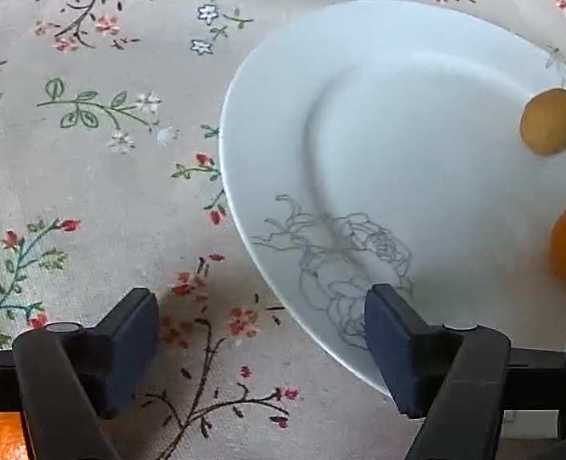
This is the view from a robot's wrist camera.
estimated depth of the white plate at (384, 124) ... 236 millimeters
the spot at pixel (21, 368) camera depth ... 86 millimeters
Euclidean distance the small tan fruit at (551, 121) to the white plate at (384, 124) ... 75 millimeters
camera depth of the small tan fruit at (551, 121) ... 238 millimeters
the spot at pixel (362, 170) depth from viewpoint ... 221 millimeters
